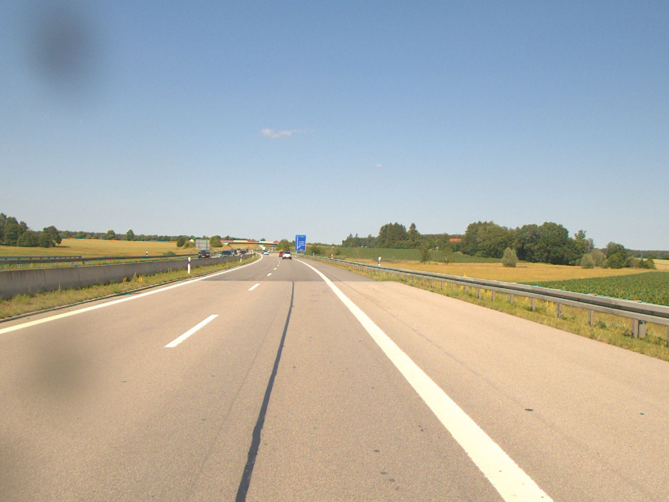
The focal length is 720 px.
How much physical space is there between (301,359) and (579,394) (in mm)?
4041

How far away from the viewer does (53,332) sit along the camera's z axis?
14.0 metres

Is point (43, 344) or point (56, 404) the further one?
point (43, 344)

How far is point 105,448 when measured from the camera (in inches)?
222

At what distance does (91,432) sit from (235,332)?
7.93 meters

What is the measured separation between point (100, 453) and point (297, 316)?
40.7ft

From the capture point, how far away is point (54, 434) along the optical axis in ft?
19.8

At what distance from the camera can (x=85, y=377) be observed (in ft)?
29.1

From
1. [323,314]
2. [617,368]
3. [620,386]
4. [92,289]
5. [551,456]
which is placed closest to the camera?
[551,456]

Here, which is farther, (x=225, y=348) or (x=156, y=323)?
(x=156, y=323)

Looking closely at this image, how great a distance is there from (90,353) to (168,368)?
6.79ft

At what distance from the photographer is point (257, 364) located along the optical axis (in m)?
10.2

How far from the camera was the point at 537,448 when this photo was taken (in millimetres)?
5744

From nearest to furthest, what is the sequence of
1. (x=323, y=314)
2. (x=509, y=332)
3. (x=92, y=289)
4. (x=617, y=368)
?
(x=617, y=368)
(x=509, y=332)
(x=323, y=314)
(x=92, y=289)

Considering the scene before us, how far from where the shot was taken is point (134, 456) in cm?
542

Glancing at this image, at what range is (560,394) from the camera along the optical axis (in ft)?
26.5

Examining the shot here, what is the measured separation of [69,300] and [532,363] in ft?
50.4

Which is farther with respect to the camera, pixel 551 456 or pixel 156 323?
pixel 156 323

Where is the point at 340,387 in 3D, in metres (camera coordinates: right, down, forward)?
(0.07, 1.52, 8.37)

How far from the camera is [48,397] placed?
7665 mm

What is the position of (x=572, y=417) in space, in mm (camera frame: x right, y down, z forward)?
(2287, 1531, 6950)

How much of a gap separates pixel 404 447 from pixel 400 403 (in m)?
1.62

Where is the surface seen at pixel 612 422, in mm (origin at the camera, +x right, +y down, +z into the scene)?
(2625, 1540, 6817)
